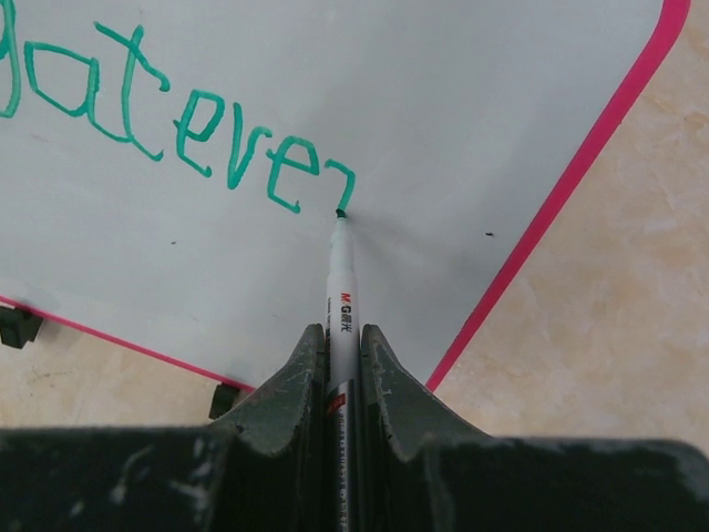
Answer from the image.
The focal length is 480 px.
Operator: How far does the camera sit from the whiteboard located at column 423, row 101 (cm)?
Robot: Estimated at 14.5 cm.
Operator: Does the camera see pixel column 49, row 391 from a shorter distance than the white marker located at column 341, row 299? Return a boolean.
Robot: false
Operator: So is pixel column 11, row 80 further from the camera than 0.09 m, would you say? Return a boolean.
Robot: true
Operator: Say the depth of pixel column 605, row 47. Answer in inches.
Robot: Depth: 4.8 in.
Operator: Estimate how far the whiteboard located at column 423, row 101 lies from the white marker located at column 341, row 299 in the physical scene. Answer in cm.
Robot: ~6.5 cm
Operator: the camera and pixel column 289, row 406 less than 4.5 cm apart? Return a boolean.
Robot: false
